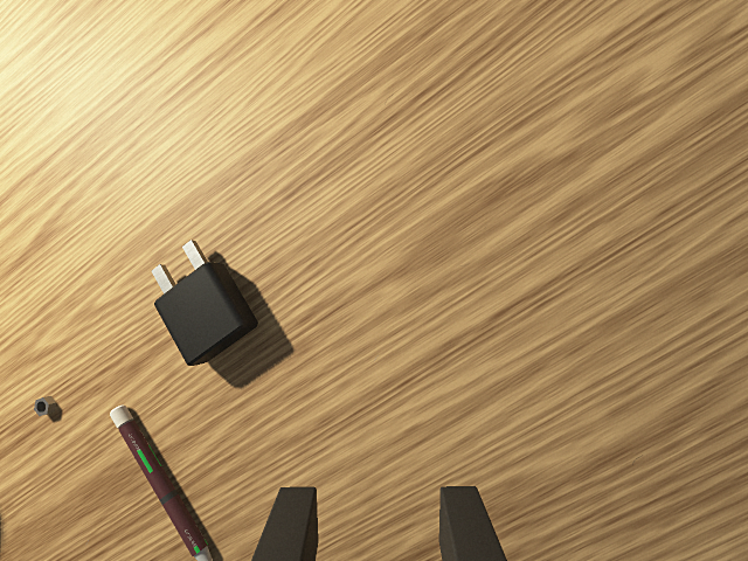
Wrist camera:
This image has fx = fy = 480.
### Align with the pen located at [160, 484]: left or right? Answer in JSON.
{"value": "left"}

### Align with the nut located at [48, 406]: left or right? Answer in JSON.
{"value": "left"}

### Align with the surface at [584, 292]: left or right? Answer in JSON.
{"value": "right"}

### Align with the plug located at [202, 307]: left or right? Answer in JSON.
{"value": "left"}

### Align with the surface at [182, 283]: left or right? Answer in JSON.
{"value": "left"}

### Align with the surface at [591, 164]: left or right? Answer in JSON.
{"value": "right"}

